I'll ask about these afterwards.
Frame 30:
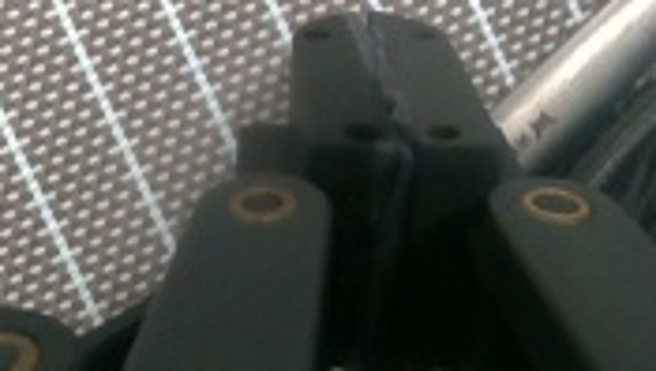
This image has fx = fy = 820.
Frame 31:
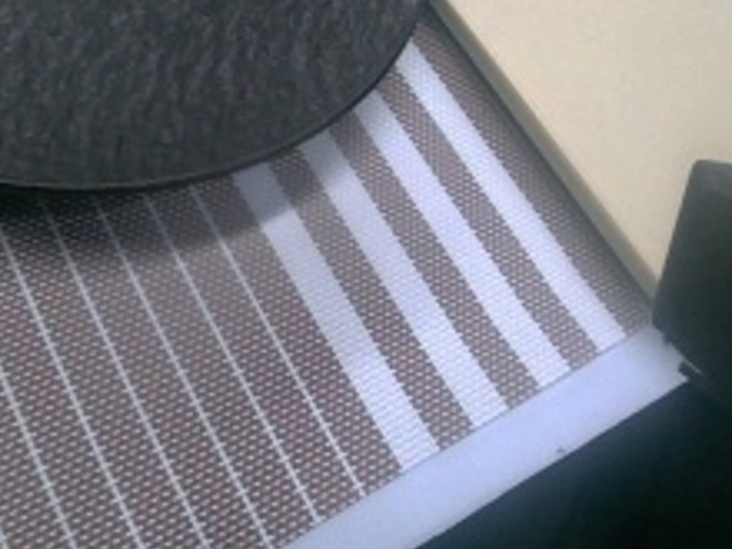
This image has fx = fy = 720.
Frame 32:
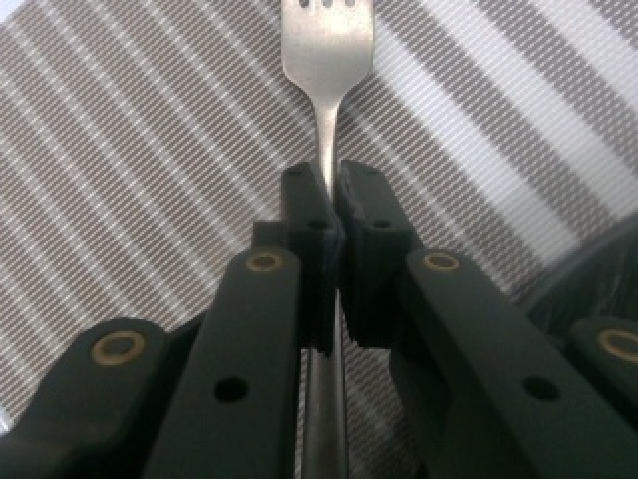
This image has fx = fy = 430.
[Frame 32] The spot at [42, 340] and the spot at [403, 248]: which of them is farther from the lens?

Of the pair the spot at [42, 340] and the spot at [403, 248], the one farther out is the spot at [42, 340].

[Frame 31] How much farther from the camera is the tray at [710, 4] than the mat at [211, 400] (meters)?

The front-to-back separation from the mat at [211, 400] back to the tray at [710, 4] is 0.107 m.

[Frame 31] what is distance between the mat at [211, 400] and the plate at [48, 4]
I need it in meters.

The estimated distance from the plate at [48, 4] to the mat at [211, 400] is 0.117 m.

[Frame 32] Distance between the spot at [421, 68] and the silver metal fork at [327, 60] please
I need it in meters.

The straight-line distance between the spot at [421, 68] and the silver metal fork at [327, 60] is 0.029 m.

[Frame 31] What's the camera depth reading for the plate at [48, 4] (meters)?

The depth of the plate at [48, 4] is 0.187 m.

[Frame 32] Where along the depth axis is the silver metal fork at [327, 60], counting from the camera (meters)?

The silver metal fork at [327, 60] sits 0.112 m from the camera.

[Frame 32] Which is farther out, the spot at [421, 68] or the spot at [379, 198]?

Of the spot at [421, 68] and the spot at [379, 198], the more distant from the viewpoint is the spot at [421, 68].

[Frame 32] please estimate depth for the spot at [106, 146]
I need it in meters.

The spot at [106, 146] sits 0.130 m from the camera.

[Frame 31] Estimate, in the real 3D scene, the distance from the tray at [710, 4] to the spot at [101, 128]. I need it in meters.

The segment joining the tray at [710, 4] and the spot at [101, 128] has a length of 0.224 m.

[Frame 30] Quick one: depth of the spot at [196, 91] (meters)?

The camera sees the spot at [196, 91] at a depth of 0.107 m.

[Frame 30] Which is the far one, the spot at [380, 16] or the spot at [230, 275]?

When the spot at [380, 16] and the spot at [230, 275] are compared by camera distance, the farther is the spot at [380, 16].

